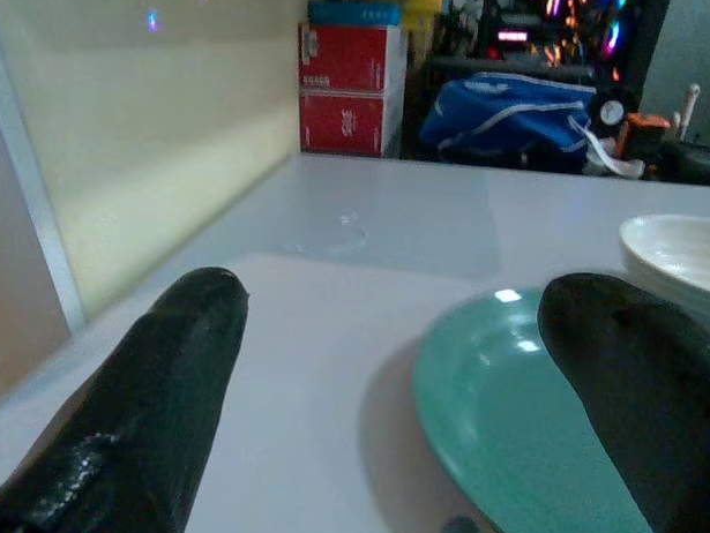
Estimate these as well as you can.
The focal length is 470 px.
The teal plate at x=510, y=413 sits 28cm from the camera.
The surface at x=585, y=314 has a depth from the camera of 8cm.
The straight-line distance between the surface at x=650, y=257 and the teal plate at x=510, y=413 is 22cm.
The surface at x=261, y=179 lies at a distance from the surface at x=318, y=300 of about 35cm.
The straight-line distance between the surface at x=318, y=75 and the surface at x=104, y=57 is 46cm.
The distance from the camera to the surface at x=261, y=179 is 69cm.
Of the surface at x=650, y=257 and the surface at x=207, y=348, the one farther from the camera is the surface at x=650, y=257.
In camera coordinates, the surface at x=318, y=75 has a depth of 77cm.
